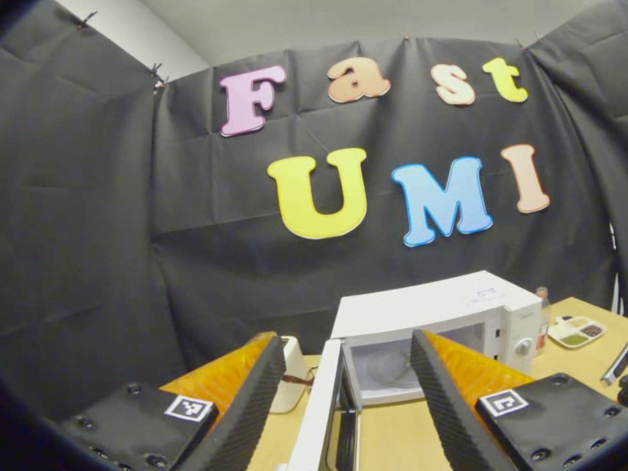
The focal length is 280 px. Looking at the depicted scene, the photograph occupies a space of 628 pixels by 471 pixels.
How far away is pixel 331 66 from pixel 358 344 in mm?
1168

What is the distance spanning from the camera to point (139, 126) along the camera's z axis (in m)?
0.88

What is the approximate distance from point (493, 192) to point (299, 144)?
2.546 feet

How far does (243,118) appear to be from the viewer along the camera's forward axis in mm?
978

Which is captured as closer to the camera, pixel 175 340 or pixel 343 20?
pixel 175 340

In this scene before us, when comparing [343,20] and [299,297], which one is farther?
[343,20]

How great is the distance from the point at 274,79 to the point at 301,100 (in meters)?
0.18

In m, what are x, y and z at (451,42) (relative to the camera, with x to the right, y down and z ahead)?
(0.660, -1.082, 0.894)

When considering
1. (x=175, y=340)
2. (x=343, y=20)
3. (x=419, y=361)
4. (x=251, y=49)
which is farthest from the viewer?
(x=251, y=49)

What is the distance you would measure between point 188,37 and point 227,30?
1.258ft

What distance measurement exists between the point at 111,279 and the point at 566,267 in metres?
1.73

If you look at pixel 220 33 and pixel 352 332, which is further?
pixel 220 33

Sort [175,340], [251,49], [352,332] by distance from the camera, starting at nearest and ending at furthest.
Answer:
[352,332], [175,340], [251,49]

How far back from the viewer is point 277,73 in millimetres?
984

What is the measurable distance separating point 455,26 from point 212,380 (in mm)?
2699

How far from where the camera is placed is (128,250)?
77.4 centimetres

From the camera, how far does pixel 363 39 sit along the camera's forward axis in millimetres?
952

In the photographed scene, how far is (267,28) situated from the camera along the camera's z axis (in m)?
1.66

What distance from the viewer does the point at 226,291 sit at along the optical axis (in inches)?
35.52

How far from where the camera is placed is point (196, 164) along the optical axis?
3.133 ft

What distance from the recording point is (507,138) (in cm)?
86.7

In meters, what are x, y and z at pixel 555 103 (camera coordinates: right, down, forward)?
(1.168, -0.709, 0.775)

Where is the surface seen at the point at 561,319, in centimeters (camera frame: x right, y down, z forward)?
(79.1, 34.2, 57.3)
